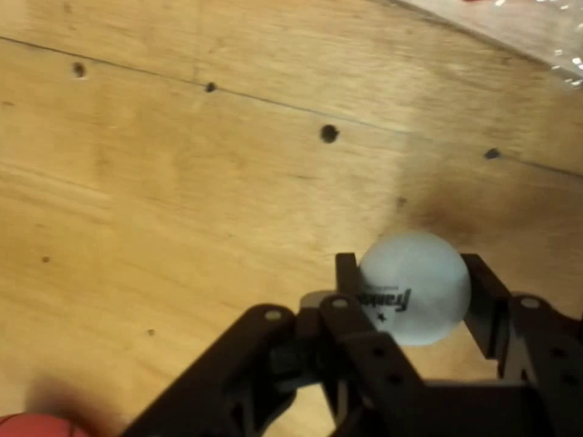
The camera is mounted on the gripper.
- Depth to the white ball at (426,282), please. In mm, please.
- About 138 mm.
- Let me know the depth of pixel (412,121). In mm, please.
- About 203 mm.
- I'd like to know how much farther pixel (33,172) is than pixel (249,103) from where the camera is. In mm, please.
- About 73 mm.
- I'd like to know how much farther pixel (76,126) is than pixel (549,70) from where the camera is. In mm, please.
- About 108 mm.
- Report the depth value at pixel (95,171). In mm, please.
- About 286 mm.
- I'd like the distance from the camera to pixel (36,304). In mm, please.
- About 335 mm.
